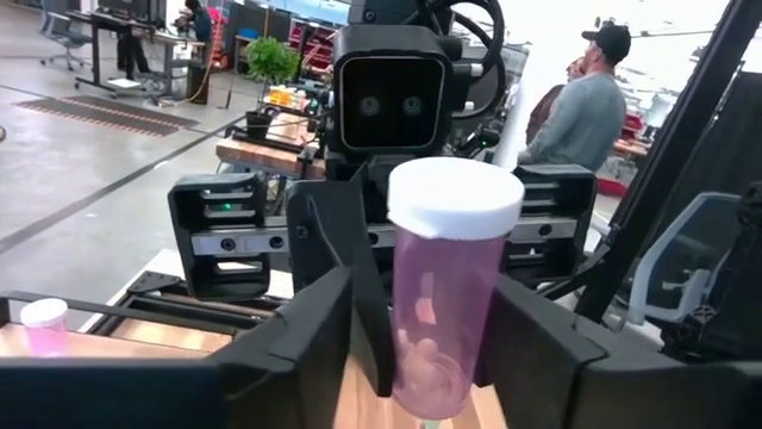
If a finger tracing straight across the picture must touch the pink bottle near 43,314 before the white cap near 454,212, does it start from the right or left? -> left
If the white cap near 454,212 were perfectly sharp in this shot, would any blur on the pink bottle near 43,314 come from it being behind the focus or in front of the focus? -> behind the focus
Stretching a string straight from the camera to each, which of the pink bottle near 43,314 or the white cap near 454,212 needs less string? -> the white cap
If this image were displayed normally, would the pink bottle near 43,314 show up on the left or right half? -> left
